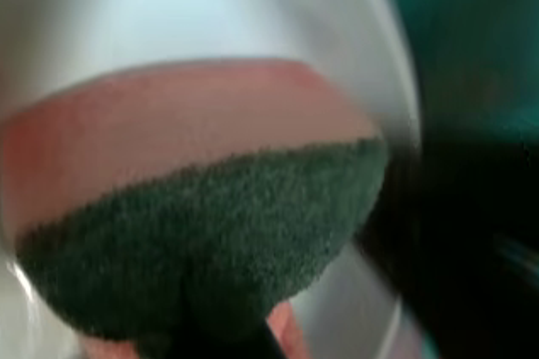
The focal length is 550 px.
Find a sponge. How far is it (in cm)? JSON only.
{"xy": [189, 199], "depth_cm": 7.9}
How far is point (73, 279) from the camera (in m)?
0.080
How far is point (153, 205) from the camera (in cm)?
7.9
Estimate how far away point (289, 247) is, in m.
0.083
